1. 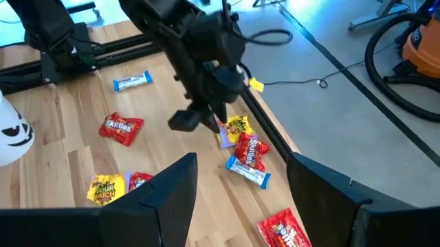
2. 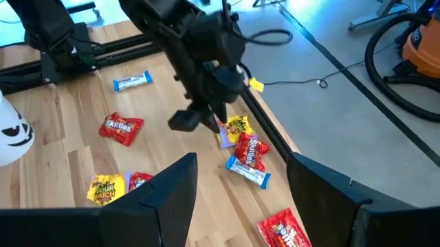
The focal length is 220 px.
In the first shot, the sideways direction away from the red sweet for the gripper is right.
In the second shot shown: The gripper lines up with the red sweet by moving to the left.
